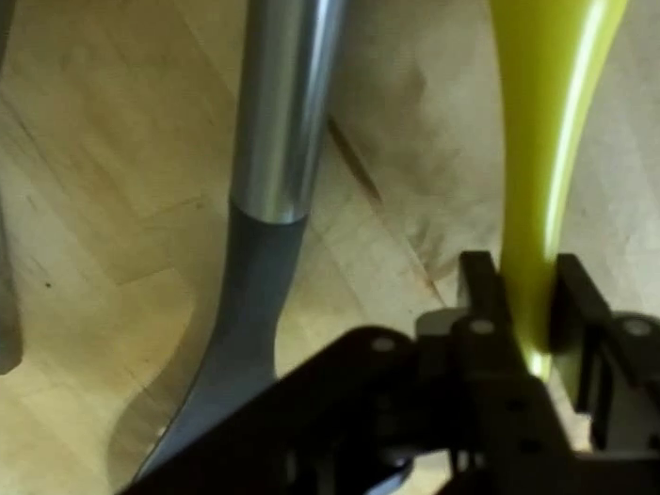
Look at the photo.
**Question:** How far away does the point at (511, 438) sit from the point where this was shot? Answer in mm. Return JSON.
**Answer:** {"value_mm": 89}

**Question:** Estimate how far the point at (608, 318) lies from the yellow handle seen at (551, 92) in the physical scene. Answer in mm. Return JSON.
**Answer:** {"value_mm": 44}

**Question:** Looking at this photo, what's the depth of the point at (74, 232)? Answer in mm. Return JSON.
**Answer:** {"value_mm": 211}

